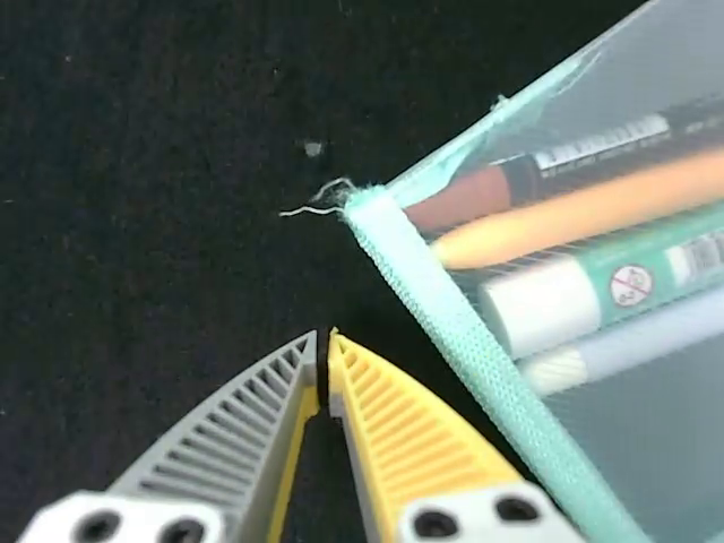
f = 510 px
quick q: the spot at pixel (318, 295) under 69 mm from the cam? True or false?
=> false
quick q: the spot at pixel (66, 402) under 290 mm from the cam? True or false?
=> true
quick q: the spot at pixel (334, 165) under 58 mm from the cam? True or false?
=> false
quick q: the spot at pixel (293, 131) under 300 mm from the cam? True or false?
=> true
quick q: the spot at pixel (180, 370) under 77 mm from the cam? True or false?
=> false
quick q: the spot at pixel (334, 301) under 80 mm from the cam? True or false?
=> false
